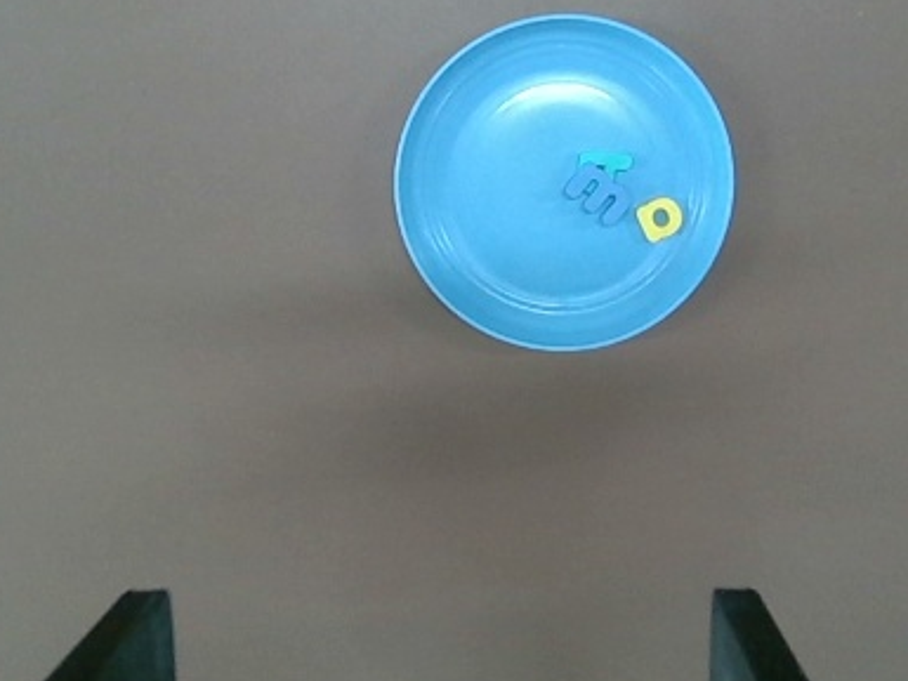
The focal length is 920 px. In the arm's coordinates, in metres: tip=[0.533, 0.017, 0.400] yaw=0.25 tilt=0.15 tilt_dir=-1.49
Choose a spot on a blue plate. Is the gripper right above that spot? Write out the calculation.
Blue plate: at (567, 177)
Spot straight below the gripper: (501, 215)
Gap right in the picture ≈ 0.040 m
Gap up in the picture ≈ 0.022 m
Picture right, in the arm's axes = (cos(yaw), sin(yaw)) = (cos(0.25), sin(0.25)) = (0.969, 0.247)
Picture up, in the arm's axes = (-sin(yaw), cos(yaw)) = (-0.247, 0.969)
Move = gap right × picture right + gap up × picture up = 0.040 × (0.969, 0.247) + 0.022 × (-0.247, 0.969) = (0.033, 0.031) m
New position = tip + move = (0.533, 0.017) + (0.033, 0.031) = (0.566, 0.048) m
Length of the move = √(0.033² + 0.031²) = 0.045 m
Lined up (within 0.02 m)? 0.045 ≥ 0.02, so no
